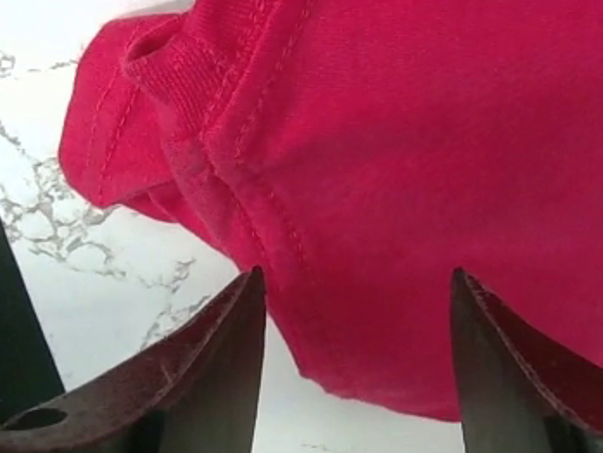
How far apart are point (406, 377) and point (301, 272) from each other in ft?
0.151

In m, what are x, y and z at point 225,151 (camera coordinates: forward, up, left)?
(0.142, 0.016, 0.016)

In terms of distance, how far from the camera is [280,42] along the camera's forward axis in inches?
5.32

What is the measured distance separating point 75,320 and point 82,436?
0.455 feet

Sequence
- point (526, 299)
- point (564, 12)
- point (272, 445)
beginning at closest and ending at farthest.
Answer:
point (564, 12) → point (526, 299) → point (272, 445)

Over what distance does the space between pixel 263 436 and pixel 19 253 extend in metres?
0.092

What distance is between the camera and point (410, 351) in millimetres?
181

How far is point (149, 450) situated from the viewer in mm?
74

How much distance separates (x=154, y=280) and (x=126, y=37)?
7.1cm

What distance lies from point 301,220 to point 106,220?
63 millimetres

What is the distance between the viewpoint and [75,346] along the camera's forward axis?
0.208 metres

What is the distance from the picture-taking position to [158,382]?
9.3 centimetres

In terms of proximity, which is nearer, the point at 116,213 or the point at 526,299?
the point at 526,299

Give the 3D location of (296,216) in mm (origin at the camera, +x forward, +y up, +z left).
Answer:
(158, 2, 1)

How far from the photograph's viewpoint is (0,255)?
201 millimetres

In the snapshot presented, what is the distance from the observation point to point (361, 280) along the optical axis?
0.553 ft

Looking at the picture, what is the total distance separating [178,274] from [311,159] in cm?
6.6

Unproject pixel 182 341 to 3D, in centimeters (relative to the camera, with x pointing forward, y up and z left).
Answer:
(11.0, -1.8, 1.9)

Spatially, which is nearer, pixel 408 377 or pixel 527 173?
pixel 527 173

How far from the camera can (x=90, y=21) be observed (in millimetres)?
170

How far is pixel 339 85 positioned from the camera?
140 mm

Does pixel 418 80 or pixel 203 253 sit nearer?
pixel 418 80

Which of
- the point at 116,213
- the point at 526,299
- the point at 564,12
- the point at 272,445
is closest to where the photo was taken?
the point at 564,12
